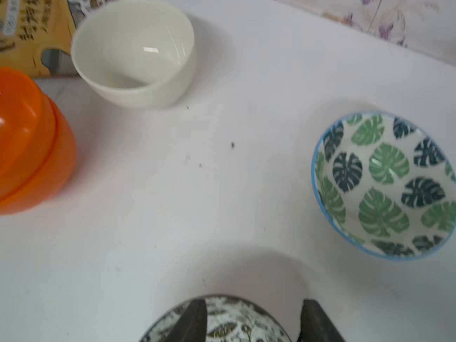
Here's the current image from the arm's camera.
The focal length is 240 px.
How far must the end effector move forward until its tips are level with the green leaf bowl at column 385, row 186?

15.0 cm

How far must the end effector move forward until its tips are level with the cream bowl at column 133, row 43?

24.0 cm

What vertical correction in the tool frame aligns the tool tip with the cream bowl at column 133, row 43?

9.6 cm up

